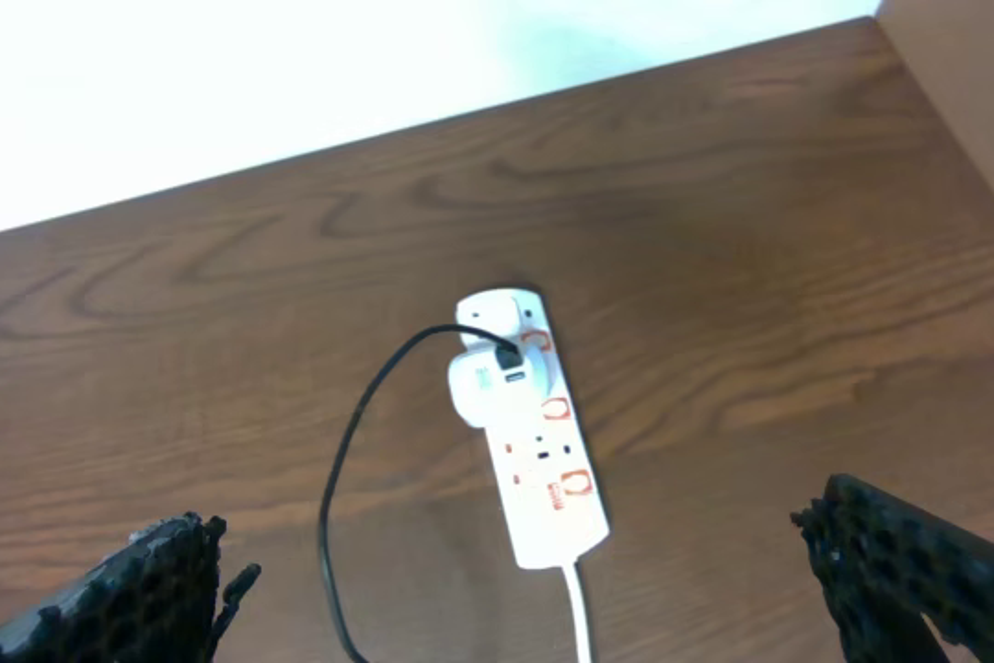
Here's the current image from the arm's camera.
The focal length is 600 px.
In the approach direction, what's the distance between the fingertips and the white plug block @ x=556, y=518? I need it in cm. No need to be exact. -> 24 centimeters more.
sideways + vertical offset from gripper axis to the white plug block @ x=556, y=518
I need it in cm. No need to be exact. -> Shift 4 centimeters to the right and 21 centimeters down.
